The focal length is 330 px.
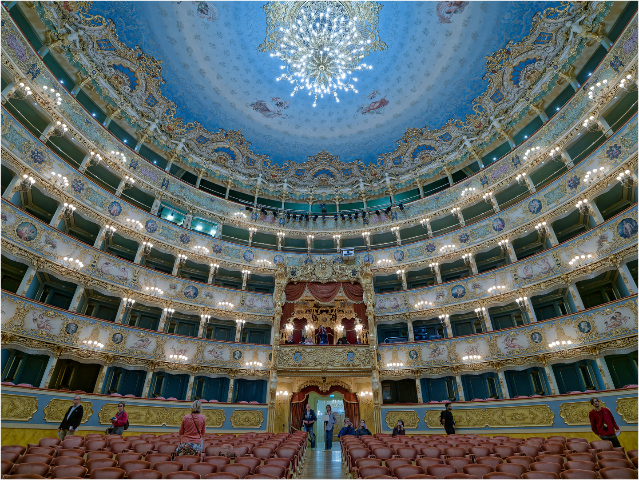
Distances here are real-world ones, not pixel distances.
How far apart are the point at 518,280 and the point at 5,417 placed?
78.9 feet

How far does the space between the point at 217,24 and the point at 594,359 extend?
28.3m

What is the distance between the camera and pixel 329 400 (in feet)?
77.1

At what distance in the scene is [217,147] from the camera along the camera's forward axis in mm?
26984

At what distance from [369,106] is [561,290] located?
60.6 ft

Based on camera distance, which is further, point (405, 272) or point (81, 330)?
point (405, 272)

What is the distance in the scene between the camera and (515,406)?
51.7 feet

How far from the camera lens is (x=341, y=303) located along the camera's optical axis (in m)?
23.8

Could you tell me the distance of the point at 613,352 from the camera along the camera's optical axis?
13922mm

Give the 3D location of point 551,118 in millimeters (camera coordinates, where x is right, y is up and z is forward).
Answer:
(13879, 7299, 19641)

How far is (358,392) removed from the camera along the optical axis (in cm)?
2119

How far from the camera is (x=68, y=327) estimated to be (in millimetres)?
15211

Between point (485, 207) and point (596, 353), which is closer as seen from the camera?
point (596, 353)

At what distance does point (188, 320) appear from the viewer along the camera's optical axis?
23453mm

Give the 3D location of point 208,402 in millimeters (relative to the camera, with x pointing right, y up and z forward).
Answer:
(-6196, -8998, 18234)

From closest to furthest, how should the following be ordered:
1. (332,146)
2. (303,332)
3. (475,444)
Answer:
(475,444), (303,332), (332,146)

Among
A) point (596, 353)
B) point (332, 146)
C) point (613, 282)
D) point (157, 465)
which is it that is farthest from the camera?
point (332, 146)

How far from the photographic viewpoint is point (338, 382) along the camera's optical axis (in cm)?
2097

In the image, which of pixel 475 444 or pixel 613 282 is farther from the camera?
pixel 613 282

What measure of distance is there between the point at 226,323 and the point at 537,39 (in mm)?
27724

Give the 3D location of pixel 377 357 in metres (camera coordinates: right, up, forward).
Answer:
(3.64, -7.40, 20.67)

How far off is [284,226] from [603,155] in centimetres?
2078

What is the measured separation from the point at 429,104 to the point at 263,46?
1299 cm
